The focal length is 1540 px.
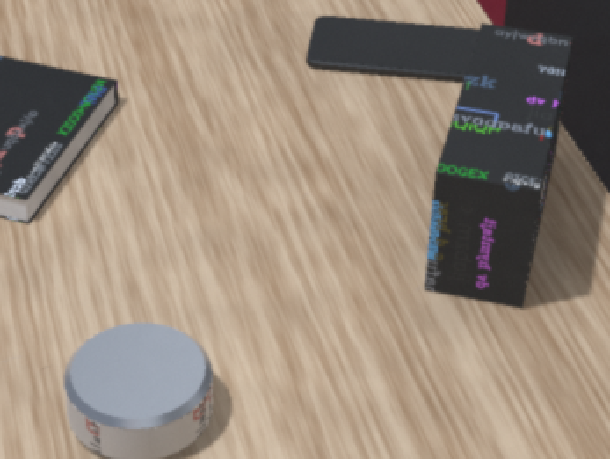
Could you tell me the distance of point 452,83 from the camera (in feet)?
3.868

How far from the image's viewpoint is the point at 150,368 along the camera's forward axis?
0.888 meters

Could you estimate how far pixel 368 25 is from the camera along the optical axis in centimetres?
122.4

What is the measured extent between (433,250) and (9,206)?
288mm

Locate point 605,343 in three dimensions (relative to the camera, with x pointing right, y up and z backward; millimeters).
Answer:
(187, -71, -963)

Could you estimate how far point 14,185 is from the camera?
40.75 inches

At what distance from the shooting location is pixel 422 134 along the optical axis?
112.7 cm

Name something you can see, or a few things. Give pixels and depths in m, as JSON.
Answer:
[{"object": "phone", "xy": [391, 48], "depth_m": 1.200}, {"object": "box", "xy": [498, 166], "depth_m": 0.940}, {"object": "can", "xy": [139, 391], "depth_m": 0.874}]

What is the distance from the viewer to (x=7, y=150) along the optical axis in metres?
1.065

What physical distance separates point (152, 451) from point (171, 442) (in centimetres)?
1.2

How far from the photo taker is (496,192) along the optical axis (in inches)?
36.71

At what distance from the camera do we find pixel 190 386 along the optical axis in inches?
34.58

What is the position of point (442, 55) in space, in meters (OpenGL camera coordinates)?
(0.107, 0.135, -1.194)
